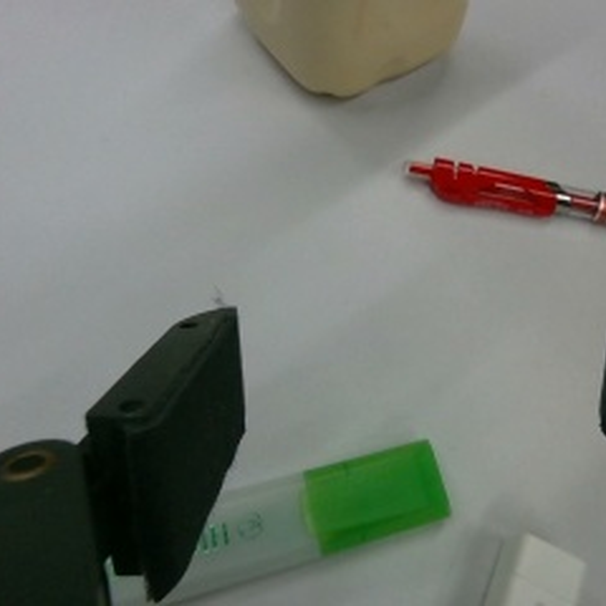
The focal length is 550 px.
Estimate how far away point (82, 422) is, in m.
0.17
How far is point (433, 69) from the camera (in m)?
0.25
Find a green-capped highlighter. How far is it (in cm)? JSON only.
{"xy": [286, 521], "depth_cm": 15.3}
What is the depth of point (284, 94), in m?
0.23
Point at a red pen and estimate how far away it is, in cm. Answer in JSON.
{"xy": [465, 183], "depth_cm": 21.3}
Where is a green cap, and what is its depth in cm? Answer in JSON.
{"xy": [377, 493], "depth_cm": 15.8}
